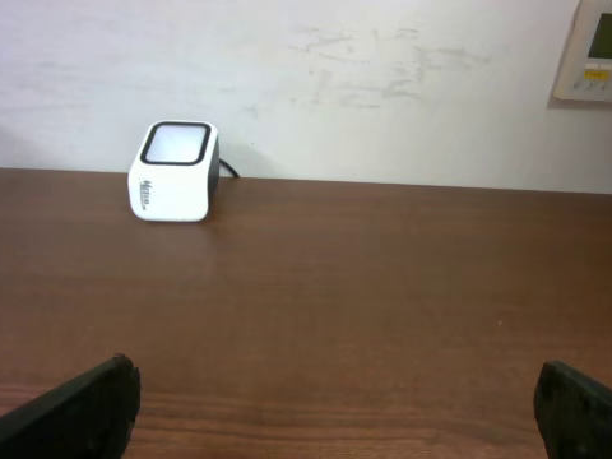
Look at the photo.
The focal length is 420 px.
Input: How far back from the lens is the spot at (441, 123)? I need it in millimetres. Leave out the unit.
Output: 576
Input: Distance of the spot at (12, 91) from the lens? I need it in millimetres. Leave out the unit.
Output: 592
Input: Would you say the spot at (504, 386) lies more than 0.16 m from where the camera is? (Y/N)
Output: Y
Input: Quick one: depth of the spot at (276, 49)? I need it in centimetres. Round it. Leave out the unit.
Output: 54
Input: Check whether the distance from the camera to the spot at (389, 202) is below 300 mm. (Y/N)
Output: N
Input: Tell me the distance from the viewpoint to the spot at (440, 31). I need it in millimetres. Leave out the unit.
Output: 516
